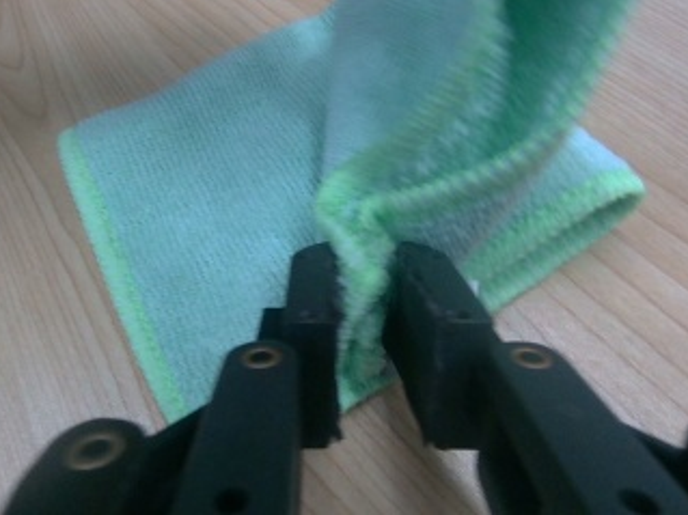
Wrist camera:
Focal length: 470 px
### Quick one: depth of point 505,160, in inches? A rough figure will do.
Roughly 4 in

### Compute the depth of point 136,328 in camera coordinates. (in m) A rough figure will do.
Roughly 0.13 m

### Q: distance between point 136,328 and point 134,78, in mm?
Roughly 110 mm

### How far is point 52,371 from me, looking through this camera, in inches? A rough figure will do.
Roughly 5 in

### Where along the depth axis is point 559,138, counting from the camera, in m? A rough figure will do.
Roughly 0.09 m

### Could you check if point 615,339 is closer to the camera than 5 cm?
No

